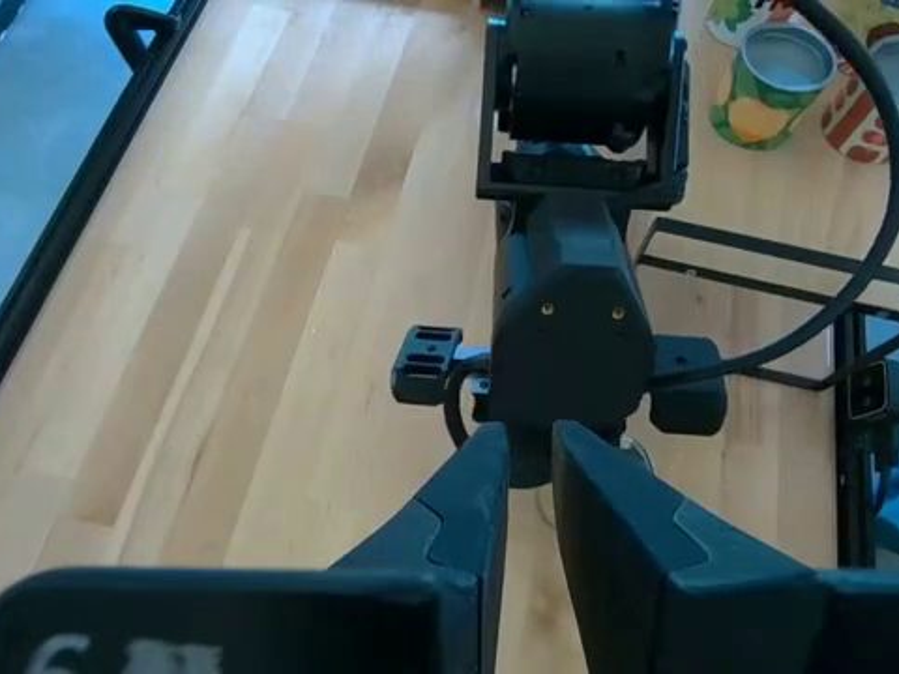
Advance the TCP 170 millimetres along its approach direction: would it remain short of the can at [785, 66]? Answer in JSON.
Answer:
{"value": true}
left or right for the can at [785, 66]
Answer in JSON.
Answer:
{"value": "right"}
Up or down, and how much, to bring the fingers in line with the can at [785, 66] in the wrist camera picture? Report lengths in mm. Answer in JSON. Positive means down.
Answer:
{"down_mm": -94}
